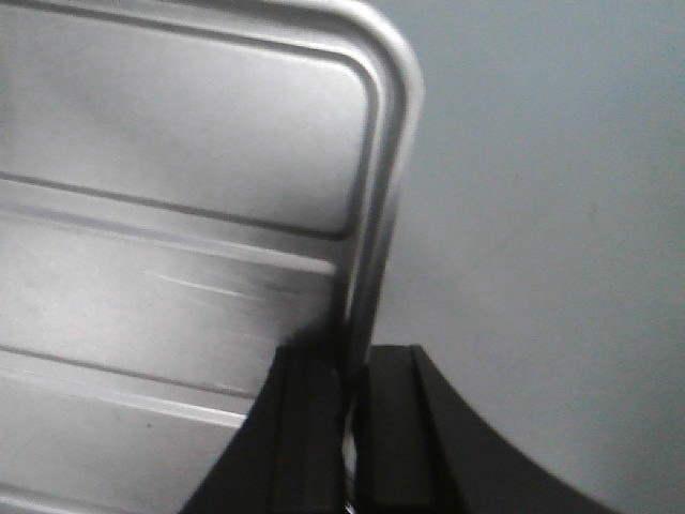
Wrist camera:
The tray near (172, 214) closer than 3.5 in to the lens? (yes/no)
=> No
Depth estimate for pixel (211, 206), please. Answer in inches. Just the number.
=> 4.5
Range to pixel (79, 27) in inches? Just the number.
=> 4.2
Can you tell how far pixel (322, 354) is from the camera in inches? Just the number.
=> 4.5
What's the camera's distance to pixel (387, 387) in inches? Just the number.
=> 3.7
Checking: how far is the tray near (172, 214) from pixel (160, 185) in inches? Just the number.
=> 0.3
please estimate depth for pixel (513, 496)
Answer in inches. Just the number.
=> 2.5
